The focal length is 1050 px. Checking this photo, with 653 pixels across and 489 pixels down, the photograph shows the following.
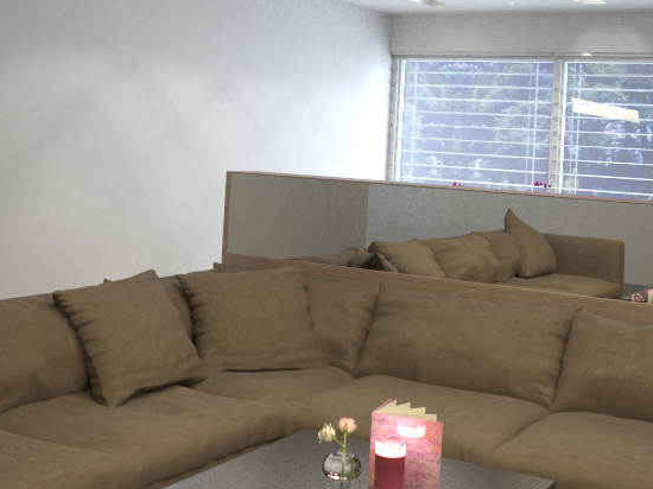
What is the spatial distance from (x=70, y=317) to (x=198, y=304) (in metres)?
0.54

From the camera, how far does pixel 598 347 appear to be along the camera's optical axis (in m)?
3.19

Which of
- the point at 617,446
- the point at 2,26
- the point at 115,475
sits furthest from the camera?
the point at 2,26

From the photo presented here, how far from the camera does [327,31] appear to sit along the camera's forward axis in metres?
9.77

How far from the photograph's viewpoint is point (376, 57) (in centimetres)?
1070

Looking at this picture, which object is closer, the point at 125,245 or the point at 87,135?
the point at 87,135

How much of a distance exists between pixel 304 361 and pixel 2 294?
369 centimetres

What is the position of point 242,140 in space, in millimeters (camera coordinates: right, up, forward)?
(-701, 867, 8749)

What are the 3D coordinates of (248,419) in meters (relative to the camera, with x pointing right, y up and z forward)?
(-0.22, -0.48, 3.02)

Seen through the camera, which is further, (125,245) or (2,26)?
(125,245)

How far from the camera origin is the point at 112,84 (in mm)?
7286

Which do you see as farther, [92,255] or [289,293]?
[92,255]

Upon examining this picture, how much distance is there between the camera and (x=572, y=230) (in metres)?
3.52

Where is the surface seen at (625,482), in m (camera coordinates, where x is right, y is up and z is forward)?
(0.72, -0.57, 2.64)

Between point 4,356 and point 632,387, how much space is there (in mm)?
1747

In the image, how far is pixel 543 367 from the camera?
3256mm

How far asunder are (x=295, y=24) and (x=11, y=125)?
344 cm

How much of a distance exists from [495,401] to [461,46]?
7.76 m

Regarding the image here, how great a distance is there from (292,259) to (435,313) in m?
0.79

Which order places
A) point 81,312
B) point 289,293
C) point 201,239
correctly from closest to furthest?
point 81,312
point 289,293
point 201,239

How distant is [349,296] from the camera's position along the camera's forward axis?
3.66m

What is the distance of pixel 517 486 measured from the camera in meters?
2.42

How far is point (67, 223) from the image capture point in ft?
23.2
